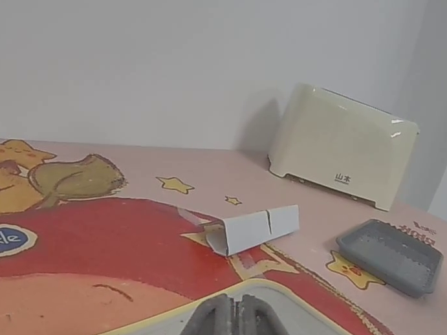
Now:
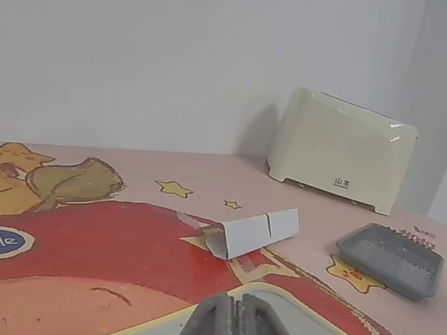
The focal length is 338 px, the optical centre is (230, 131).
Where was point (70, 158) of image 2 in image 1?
[71, 155]
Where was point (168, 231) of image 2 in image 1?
[169, 227]
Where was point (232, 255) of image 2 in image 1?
[232, 251]
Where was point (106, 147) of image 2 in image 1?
[107, 144]
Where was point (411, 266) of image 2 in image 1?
[411, 262]
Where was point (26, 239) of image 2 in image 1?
[29, 236]
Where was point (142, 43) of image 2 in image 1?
[143, 39]
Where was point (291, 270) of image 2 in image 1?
[291, 266]
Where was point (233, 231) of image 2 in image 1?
[234, 228]
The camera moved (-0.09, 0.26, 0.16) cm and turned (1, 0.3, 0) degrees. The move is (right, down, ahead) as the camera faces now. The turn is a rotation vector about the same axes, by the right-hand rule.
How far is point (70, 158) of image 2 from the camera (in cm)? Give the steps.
In image 1: (71, 155)
Lens distortion: too large to triangulate
Estimated depth ≈ 33.8 cm
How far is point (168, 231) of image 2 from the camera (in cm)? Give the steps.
In image 1: (169, 227)
Lens distortion: small
Corrected for the turn = (169, 227) rotated by (-1, -0.3, 0) degrees = (167, 234)
Disparity in y = 234 − 231 = 3 px, too small to triangulate
Estimated depth ≈ 26.6 cm
